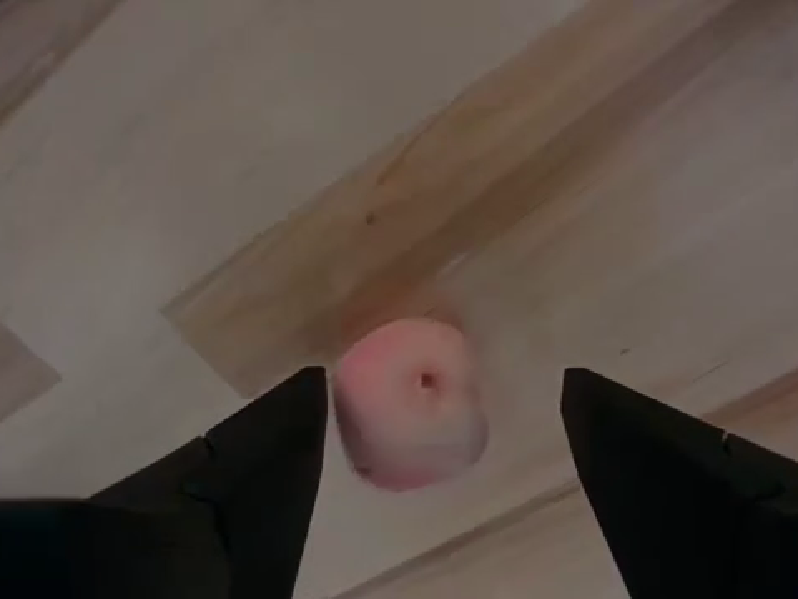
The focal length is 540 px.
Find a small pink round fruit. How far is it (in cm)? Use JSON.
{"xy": [406, 385], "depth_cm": 9.5}
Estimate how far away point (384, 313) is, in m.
0.107
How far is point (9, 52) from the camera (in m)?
0.084
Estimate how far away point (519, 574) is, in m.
0.143
